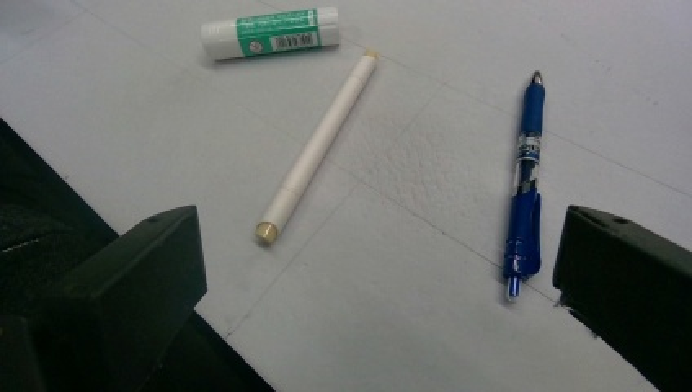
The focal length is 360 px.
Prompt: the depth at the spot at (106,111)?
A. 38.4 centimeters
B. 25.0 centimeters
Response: B

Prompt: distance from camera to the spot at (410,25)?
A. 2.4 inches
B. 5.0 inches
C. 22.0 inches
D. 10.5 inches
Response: D

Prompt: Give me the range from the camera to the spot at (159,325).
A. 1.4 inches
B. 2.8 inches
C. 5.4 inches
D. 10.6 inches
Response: B

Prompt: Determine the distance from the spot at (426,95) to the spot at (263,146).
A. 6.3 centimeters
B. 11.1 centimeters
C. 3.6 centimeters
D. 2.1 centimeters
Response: B

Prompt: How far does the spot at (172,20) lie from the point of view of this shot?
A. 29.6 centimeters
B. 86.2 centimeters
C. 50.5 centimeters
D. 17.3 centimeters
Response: A

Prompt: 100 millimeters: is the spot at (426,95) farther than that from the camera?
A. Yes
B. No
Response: A

